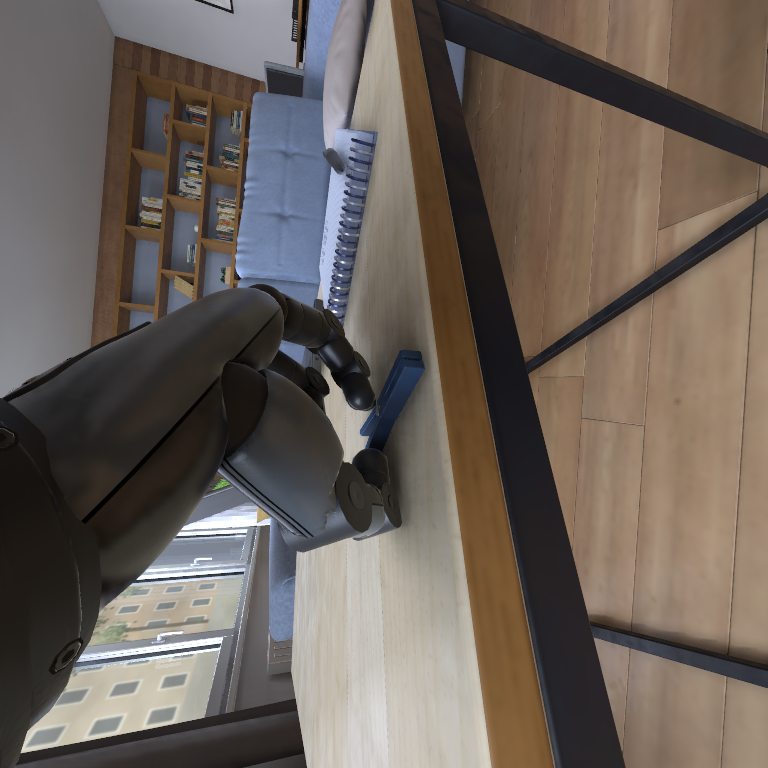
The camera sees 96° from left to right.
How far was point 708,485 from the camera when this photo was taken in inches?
21.12

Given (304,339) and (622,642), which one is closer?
(304,339)

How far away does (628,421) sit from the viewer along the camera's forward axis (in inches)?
26.24

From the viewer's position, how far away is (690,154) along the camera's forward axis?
1.952ft

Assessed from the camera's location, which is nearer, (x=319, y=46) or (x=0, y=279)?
(x=319, y=46)

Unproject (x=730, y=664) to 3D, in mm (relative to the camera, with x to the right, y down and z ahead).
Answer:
(485, 393, 479)

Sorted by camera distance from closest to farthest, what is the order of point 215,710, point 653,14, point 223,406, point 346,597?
point 223,406 < point 346,597 < point 653,14 < point 215,710

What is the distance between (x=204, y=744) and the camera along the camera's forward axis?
1.222 metres

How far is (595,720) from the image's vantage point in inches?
3.61

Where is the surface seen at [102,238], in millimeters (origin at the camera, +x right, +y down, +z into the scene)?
(-3201, -1654, 3888)

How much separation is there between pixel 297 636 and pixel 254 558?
2556 millimetres

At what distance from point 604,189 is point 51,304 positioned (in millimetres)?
4333

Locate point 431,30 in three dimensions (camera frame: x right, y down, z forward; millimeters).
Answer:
(34, -250, 242)

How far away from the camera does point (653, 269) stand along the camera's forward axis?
641 millimetres

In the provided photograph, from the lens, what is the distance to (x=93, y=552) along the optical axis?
0.050 m

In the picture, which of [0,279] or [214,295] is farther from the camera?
[0,279]

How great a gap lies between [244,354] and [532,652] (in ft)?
0.367

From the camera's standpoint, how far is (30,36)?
106.63 inches

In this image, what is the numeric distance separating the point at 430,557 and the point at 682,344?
2.285 ft

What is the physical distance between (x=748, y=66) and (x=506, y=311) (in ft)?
2.565

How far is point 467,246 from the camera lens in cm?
15.6

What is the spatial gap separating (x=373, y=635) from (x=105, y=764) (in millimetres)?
1763

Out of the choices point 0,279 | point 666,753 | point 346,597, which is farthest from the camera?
point 0,279
